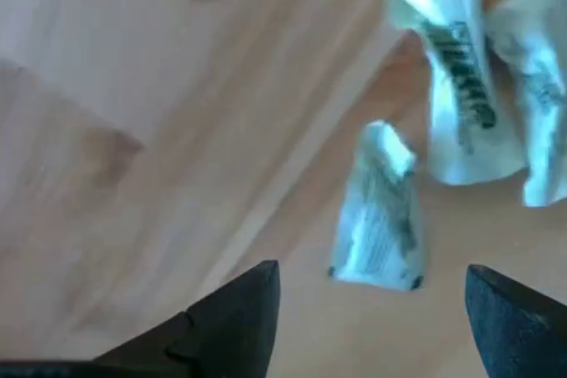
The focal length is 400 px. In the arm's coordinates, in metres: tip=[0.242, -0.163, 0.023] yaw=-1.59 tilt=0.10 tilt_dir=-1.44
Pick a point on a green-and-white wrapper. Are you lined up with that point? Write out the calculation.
Green-and-white wrapper: at (379, 246)
Spot straight below the gripper: (367, 253)
Error right in the picture ≈ 0.004 m
Error up in the picture ≈ 0.002 m
Picture right, in the arm's axes = (cos(yaw), sin(yaw)) = (cos(-1.59), sin(-1.59)) = (-0.019, -1.000)
Picture up, in the arm's axes = (-sin(yaw), cos(yaw)) = (1.000, -0.019)
Move = error right · picture right + error up · picture up = 0.004 · (-0.019, -1.000) + 0.002 · (1.000, -0.019) = (0.002, -0.004) m
Goal = tip + move = (0.242, -0.163) + (0.002, -0.004) = (0.244, -0.167) m
Length of the move = √(0.002² + (-0.004)²) = 0.004 m
Lined up (within 0.02 m)? 0.004 < 0.02, so yes
